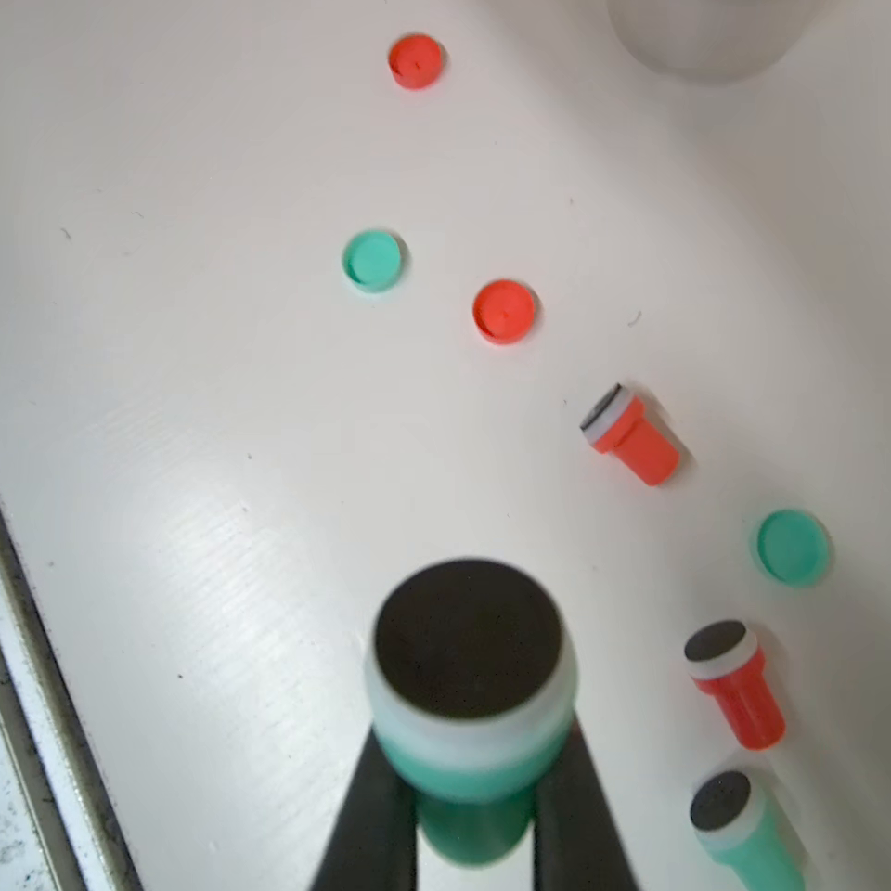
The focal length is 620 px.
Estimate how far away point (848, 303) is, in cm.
26.8
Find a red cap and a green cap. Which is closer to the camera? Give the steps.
Red cap: at (419, 58), depth ≈ 31.6 cm
Green cap: at (790, 542), depth ≈ 24.3 cm
Compare the depths: 24.3 < 31.6
Closer: green cap
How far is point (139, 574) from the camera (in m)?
0.26
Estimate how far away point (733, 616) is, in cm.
23.8
